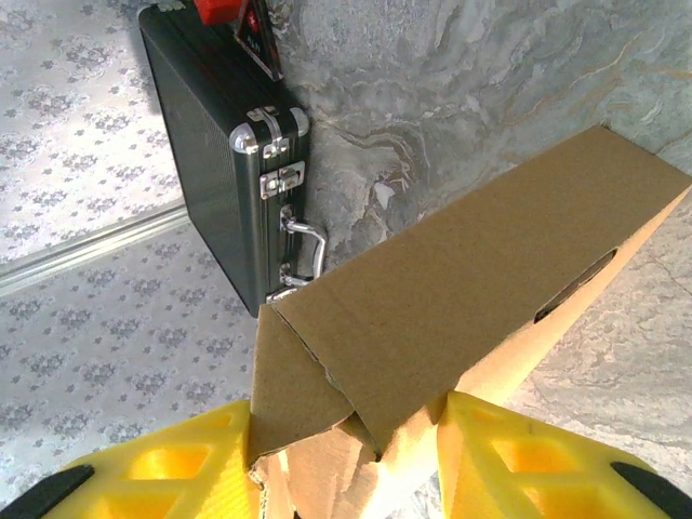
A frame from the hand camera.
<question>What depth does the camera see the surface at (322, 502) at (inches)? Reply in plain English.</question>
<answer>I'd say 4 in.</answer>
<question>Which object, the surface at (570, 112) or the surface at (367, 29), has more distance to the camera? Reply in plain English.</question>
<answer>The surface at (367, 29) is further away.</answer>
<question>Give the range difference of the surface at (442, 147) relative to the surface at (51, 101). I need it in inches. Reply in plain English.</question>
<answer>Depth difference is -13 in.</answer>
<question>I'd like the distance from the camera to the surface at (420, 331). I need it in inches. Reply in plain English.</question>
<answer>Somewhere near 4 in.</answer>
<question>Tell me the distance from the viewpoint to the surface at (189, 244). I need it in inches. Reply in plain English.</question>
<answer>That's 34 in.</answer>
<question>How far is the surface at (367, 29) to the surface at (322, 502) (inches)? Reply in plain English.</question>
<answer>That's roughly 9 in.</answer>
